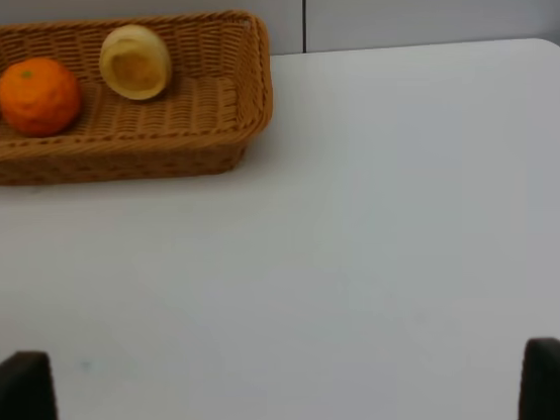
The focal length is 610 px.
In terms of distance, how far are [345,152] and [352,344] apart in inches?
7.74

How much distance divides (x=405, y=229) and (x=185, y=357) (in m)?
0.198

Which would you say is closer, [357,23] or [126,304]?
[126,304]

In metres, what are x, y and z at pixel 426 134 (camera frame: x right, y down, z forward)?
(0.133, -0.069, 0.563)

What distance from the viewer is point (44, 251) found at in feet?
1.582

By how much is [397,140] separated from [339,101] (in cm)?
7.9

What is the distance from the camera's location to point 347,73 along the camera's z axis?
63.4 centimetres

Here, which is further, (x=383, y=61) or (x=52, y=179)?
(x=383, y=61)

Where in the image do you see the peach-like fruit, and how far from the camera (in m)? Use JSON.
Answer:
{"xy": [134, 63], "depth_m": 0.573}

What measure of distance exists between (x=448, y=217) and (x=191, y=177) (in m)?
0.219

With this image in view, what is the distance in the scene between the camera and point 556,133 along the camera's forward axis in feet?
1.819

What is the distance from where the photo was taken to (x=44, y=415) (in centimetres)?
11.3

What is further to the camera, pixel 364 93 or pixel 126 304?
pixel 364 93

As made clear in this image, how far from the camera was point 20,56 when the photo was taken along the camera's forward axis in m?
0.610

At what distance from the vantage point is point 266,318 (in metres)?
0.433

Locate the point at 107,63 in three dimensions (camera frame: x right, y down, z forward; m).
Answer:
(-0.159, -0.136, 0.565)

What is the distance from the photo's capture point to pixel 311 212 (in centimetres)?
50.2

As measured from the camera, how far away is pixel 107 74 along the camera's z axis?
1.884 ft
